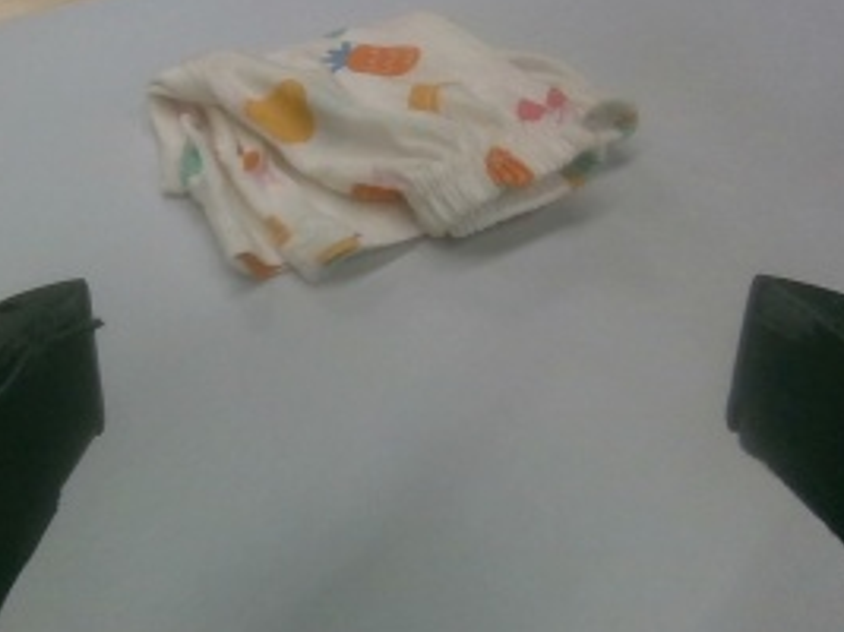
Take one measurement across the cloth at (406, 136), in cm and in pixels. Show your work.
Physical span ≈ 17.0 cm
Opposite edges: (167, 184), (604, 98)
Span in pixels = √((604 − 167)² + (184 − 98)²) = 445 px
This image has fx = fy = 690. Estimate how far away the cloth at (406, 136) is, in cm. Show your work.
Distance from the camera = focal length × physical span / span in pixels = 690 × 17.0 / 445 = 26.4 cm
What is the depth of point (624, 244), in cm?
24.0
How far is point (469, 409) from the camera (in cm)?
19.0
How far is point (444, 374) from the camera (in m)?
0.20
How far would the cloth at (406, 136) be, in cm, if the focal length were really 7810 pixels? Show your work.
Distance from the camera = focal length × physical span / span in pixels = 7810 × 17.0 / 445 = 298.4 cm
